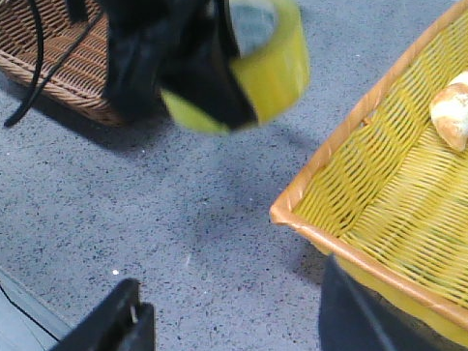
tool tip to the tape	19.5 centimetres
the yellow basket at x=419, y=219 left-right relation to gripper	right
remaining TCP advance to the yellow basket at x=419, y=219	25.4 centimetres
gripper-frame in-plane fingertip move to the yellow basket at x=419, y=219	15.3 centimetres right, 9.5 centimetres down
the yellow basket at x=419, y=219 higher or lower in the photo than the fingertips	higher
